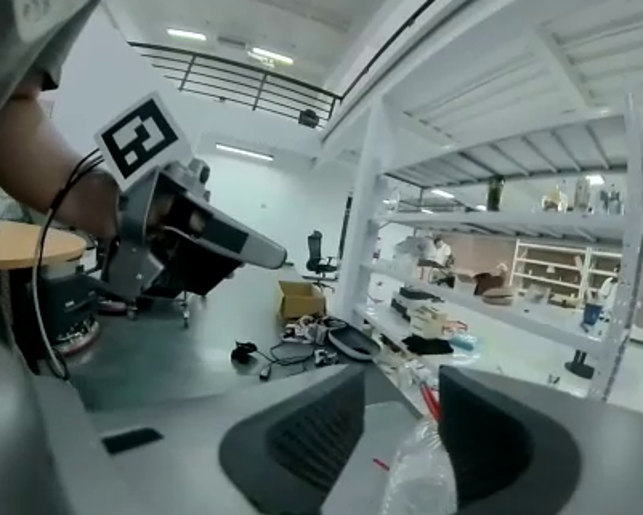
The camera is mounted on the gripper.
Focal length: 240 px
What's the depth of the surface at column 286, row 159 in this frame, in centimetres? 568.4 centimetres
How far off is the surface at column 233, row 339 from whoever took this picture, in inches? 76.9 inches
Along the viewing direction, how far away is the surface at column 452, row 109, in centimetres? 222.5 centimetres
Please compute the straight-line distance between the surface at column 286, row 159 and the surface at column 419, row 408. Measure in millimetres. 5641 millimetres
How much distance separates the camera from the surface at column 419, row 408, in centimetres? 135.3 centimetres
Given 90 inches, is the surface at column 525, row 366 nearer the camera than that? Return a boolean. true
